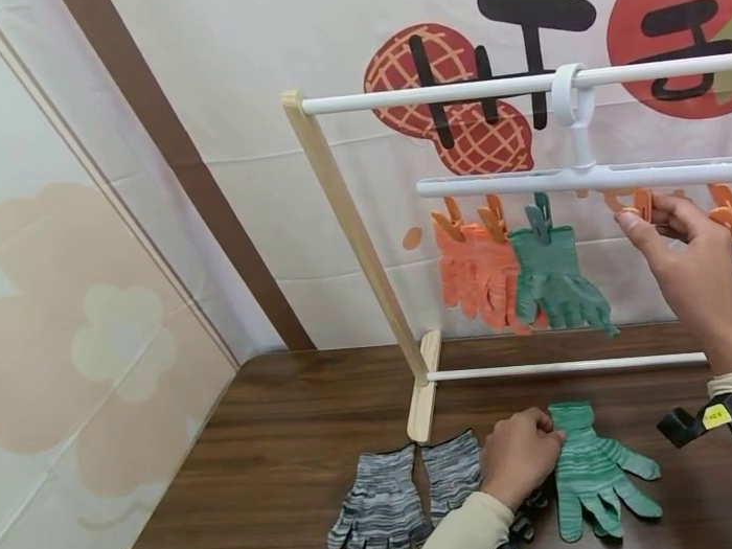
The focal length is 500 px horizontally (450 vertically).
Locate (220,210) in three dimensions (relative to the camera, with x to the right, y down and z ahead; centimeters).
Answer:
(-17.3, -8.9, 71.6)

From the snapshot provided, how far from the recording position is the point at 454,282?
633 millimetres

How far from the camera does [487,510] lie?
41.0cm

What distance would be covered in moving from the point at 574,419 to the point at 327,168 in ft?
1.339

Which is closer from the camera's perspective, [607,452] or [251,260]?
[607,452]

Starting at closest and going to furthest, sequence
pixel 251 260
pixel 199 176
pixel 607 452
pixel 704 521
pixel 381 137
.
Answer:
pixel 704 521 → pixel 607 452 → pixel 381 137 → pixel 199 176 → pixel 251 260

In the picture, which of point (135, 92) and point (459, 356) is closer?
point (135, 92)

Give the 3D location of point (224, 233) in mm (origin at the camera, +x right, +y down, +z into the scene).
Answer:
(-177, -59, 747)

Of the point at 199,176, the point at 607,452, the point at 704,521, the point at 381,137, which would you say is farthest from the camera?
the point at 199,176

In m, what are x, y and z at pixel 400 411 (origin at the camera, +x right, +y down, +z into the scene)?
(0.046, 0.211, 0.702)

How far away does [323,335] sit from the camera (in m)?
0.849

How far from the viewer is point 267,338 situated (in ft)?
2.863

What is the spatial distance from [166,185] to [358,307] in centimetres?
29.5

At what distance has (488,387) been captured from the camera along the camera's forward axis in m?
0.683

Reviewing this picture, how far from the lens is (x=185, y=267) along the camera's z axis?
0.788 meters

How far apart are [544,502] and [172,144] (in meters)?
0.611

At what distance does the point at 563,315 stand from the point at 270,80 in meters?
0.426

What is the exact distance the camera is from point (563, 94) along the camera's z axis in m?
0.365

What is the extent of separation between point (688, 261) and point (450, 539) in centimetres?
31.7

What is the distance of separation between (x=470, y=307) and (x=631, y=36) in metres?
0.391

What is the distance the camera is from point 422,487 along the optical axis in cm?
58.0

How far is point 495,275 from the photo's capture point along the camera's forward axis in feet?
1.808

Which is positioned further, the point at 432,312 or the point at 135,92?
the point at 432,312
